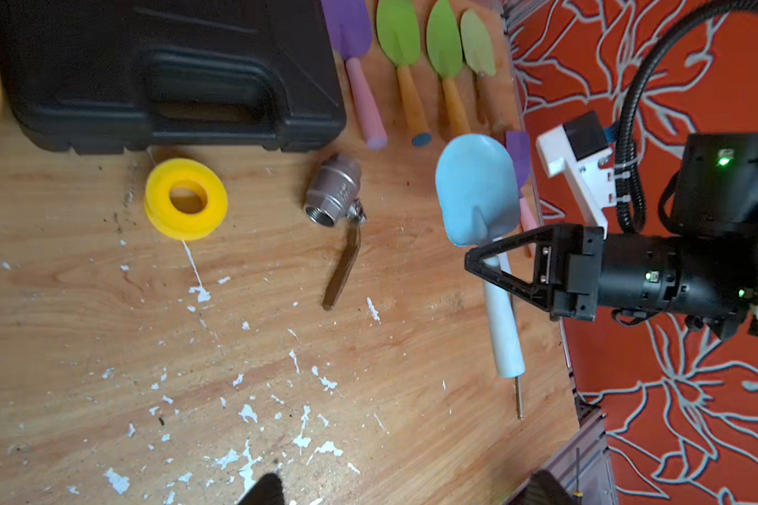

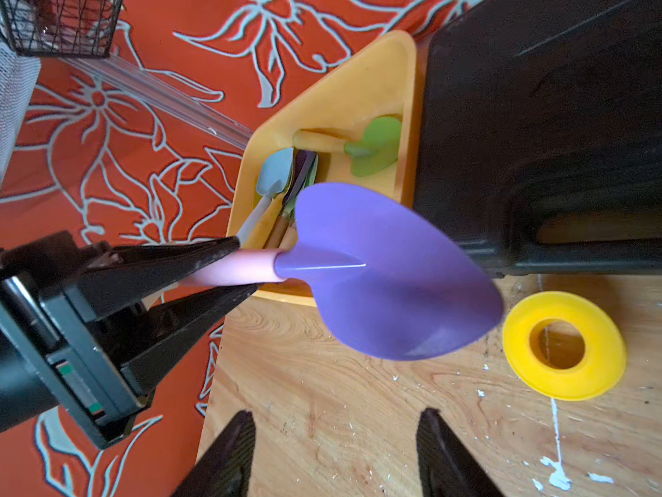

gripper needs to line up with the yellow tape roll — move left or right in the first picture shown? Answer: left
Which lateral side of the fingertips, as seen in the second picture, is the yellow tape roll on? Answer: right
